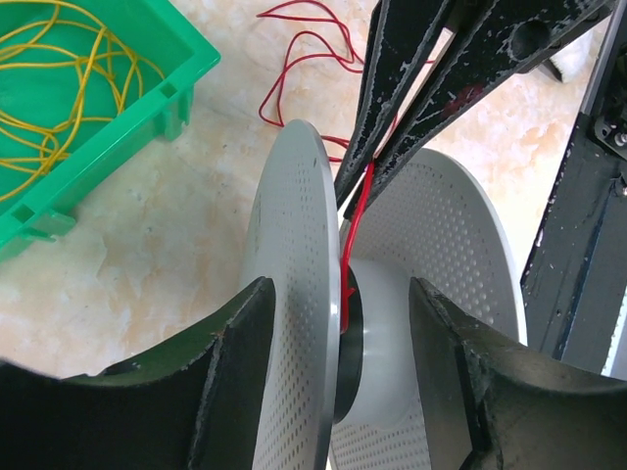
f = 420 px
1. Who is nearer to the camera, pixel (97, 398) or pixel (204, 40)?
a: pixel (97, 398)
b: pixel (204, 40)
a: pixel (97, 398)
2. Which is further into the scene, pixel (195, 117) or pixel (419, 101)?
a: pixel (419, 101)
b: pixel (195, 117)
b: pixel (195, 117)
3. What's the range from the camera to pixel (376, 167)?
a: 63.4 centimetres
b: 139.1 centimetres
c: 28.9 centimetres
d: 13.2 centimetres
d: 13.2 centimetres
4. Please tell me the depth of pixel (608, 222) as seen from the camera.
a: 13.0 centimetres
b: 22.9 centimetres
c: 40.1 centimetres
d: 70.3 centimetres
c: 40.1 centimetres
5. What distance is pixel (218, 355) from the camera at?
a: 29.4 centimetres
b: 8.7 centimetres
c: 54.1 centimetres
d: 15.9 centimetres
b: 8.7 centimetres
